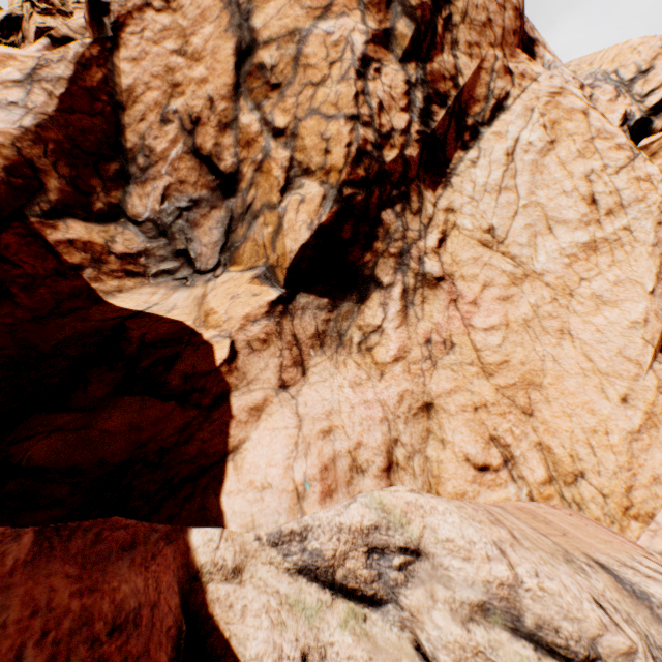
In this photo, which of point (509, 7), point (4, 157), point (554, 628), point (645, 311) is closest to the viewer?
point (554, 628)

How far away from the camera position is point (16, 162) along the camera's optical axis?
9938mm

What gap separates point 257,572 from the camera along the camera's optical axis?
17.5ft

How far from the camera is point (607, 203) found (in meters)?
13.0

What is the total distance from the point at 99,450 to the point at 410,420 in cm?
741

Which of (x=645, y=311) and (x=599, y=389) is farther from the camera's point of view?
(x=645, y=311)

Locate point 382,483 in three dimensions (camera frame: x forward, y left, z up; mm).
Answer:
(8172, -1264, -3767)

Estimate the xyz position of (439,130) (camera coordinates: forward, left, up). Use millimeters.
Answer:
(12219, -3990, 7389)

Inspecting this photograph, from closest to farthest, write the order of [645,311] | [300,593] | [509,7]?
[300,593]
[645,311]
[509,7]

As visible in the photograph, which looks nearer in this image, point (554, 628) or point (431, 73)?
point (554, 628)

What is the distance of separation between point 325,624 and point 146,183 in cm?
1458

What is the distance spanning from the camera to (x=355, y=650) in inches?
199

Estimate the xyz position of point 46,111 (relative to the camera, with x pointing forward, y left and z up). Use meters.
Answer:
(10.91, 9.39, 7.24)

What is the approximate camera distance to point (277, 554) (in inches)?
217

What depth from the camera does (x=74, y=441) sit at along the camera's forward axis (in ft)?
20.8

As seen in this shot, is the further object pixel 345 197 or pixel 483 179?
pixel 483 179

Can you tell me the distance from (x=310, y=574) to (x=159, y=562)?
2497 millimetres

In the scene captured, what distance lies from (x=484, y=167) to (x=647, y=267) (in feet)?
23.2

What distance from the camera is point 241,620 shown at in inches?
188

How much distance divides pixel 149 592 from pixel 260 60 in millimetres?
14384

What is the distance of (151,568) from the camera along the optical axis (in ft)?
13.2

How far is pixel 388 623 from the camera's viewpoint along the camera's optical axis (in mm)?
5309

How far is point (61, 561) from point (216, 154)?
12396 mm
